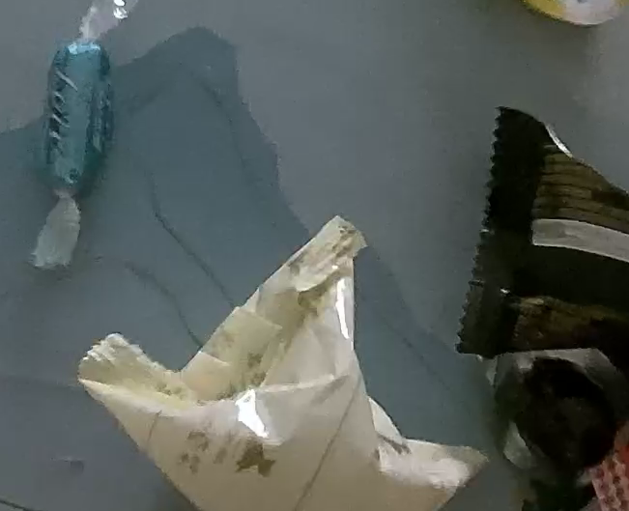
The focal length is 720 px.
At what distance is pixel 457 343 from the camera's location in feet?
0.52

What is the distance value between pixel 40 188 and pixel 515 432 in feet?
0.39

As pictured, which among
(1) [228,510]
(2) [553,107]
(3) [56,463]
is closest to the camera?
(1) [228,510]

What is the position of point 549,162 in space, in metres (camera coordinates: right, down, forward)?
(0.052, -0.022, 0.156)

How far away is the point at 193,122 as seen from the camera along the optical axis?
15.3 cm

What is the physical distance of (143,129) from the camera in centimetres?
15.1

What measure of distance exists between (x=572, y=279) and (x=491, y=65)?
54 mm

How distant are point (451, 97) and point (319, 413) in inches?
3.31

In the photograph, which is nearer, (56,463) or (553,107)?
(56,463)

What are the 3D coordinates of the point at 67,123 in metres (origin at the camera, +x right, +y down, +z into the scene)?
(-0.051, -0.030, 0.147)

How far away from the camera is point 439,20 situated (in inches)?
6.48

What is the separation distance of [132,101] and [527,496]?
12.7 centimetres

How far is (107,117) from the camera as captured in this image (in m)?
0.15

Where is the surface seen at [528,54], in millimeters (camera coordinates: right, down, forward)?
(52, -51, 168)

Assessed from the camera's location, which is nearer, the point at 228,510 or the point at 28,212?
the point at 228,510

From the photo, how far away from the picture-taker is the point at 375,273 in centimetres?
15.8

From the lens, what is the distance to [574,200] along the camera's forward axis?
6.12 inches

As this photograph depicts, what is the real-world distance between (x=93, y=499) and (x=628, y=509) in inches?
4.75

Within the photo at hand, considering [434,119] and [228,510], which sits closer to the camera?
[228,510]

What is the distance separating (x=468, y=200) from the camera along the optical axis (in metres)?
0.16

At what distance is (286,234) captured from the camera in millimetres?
155

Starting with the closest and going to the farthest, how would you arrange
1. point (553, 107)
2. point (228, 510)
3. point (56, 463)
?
point (228, 510), point (56, 463), point (553, 107)

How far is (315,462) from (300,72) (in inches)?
3.37
